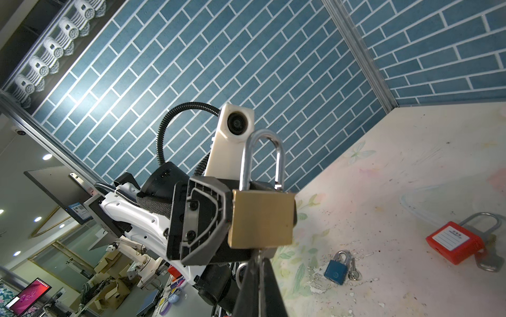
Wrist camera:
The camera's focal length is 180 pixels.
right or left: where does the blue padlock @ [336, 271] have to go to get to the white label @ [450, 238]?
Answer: Right
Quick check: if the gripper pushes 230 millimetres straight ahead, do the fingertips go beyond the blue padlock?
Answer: Yes
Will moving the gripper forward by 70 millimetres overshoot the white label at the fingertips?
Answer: No
